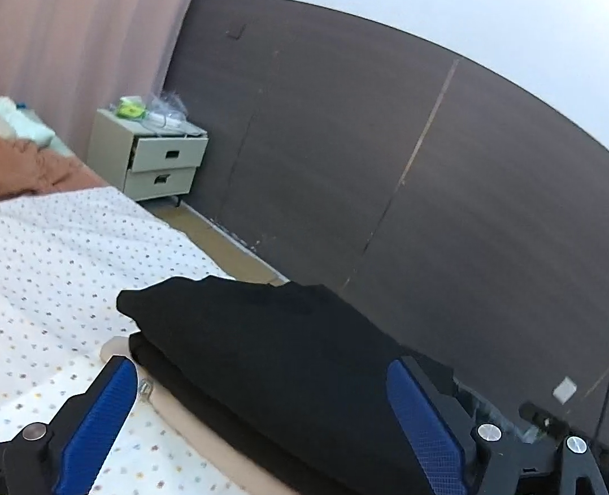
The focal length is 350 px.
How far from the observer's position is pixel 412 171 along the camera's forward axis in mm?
1209

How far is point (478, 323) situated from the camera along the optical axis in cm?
118.5

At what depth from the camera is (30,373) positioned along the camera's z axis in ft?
1.027

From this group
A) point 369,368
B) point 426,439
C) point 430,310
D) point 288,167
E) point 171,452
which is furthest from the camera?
point 288,167

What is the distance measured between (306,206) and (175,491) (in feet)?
4.099

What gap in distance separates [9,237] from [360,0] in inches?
56.07

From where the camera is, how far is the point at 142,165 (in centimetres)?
132.5

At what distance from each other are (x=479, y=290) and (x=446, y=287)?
13.2 centimetres

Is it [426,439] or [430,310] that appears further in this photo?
[430,310]

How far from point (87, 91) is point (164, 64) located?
473mm

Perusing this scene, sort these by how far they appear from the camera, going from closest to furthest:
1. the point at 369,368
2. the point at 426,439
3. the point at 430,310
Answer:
the point at 426,439 → the point at 369,368 → the point at 430,310

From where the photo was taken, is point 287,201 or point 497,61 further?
point 287,201

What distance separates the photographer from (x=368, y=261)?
53.70 inches

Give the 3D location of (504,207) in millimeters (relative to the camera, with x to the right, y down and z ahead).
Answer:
(709, -144, 1070)

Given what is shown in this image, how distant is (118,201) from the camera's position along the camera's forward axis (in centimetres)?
72.9

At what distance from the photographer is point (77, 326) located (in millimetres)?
408

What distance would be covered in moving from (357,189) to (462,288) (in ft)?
1.799

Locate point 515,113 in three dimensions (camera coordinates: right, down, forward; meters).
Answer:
(0.747, -0.460, 0.979)

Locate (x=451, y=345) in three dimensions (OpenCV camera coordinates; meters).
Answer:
(0.590, 0.376, 1.251)

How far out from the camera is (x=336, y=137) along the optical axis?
1.322 m

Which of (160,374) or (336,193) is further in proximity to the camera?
(336,193)

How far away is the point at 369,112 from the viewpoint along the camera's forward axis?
48.68 inches

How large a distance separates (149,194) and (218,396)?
1.389m
